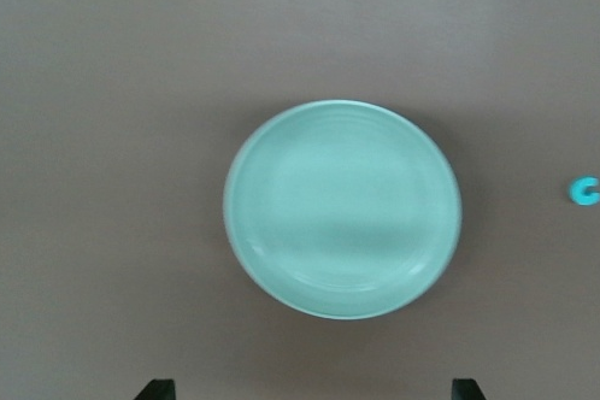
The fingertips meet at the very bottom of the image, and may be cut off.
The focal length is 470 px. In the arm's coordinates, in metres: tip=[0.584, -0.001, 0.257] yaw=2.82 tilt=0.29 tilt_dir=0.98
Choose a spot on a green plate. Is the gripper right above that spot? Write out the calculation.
Green plate: pixel (342, 201)
Where the gripper would land: (355, 175)
Offset right in the picture ≈ -0.012 m
Offset up in the picture ≈ -0.024 m
Picture right, in the arm's axes = (cos(yaw), sin(yaw)) = (cos(2.82), sin(2.82)) = (-0.949, 0.316)
Picture up, in the arm's axes = (-sin(yaw), cos(yaw)) = (-0.316, -0.949)
Move = offset right × picture right + offset up × picture up = -0.012 × (-0.949, 0.316) + (-0.024) × (-0.316, -0.949) = (0.019, 0.019) m
New position = tip + move = (0.584, -0.001) + (0.019, 0.019) = (0.603, 0.018) m
Length of the move = √(0.019² + 0.019²) = 0.027 m
Lined up (within 0.02 m)? 0.027 ≥ 0.02, so no
